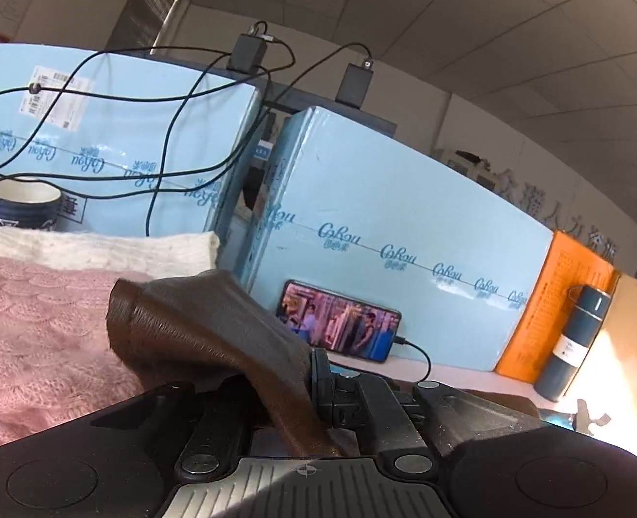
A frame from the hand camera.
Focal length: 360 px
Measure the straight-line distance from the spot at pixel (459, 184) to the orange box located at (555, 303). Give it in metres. 0.321 metres
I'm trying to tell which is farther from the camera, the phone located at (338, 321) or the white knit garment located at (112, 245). the phone
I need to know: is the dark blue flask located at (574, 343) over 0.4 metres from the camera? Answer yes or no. yes
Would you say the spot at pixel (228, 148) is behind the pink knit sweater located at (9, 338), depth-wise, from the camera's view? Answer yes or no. yes
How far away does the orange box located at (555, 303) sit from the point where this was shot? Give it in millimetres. 562 millimetres
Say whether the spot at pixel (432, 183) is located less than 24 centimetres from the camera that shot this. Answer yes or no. no
